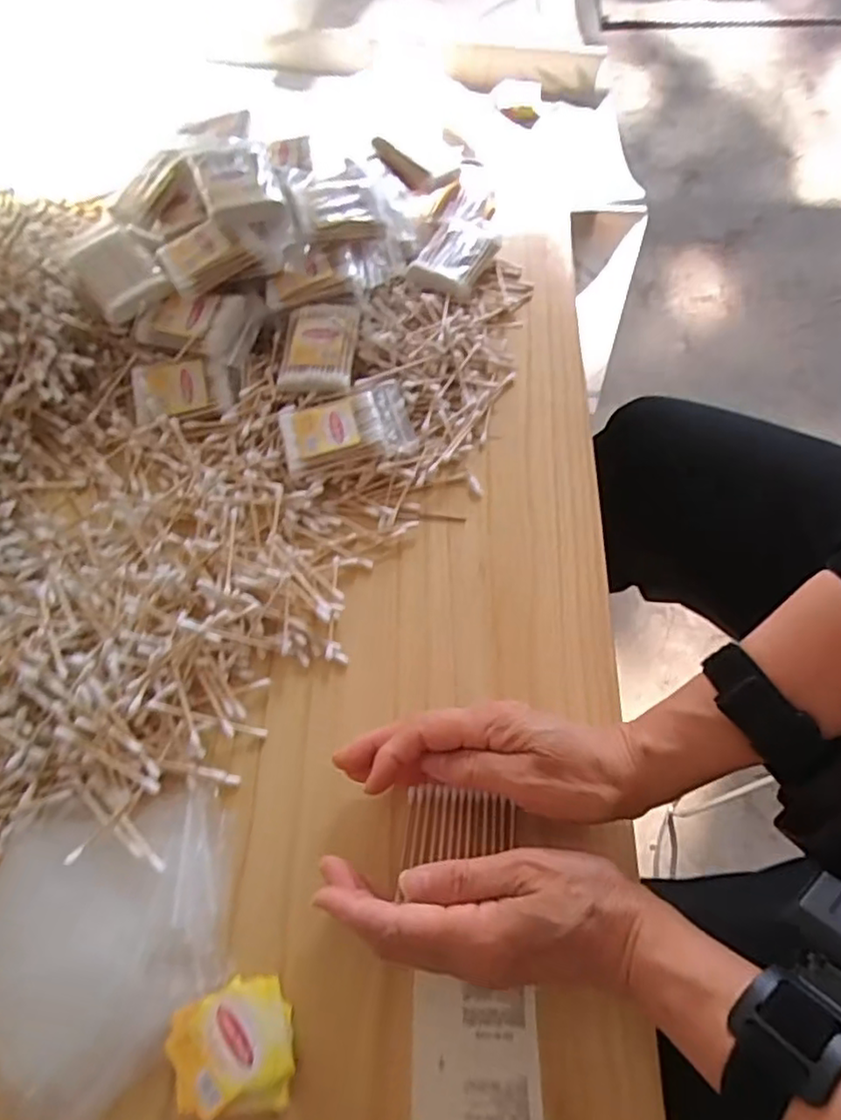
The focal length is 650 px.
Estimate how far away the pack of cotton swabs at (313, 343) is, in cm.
50.5
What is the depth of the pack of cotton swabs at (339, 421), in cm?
48.0
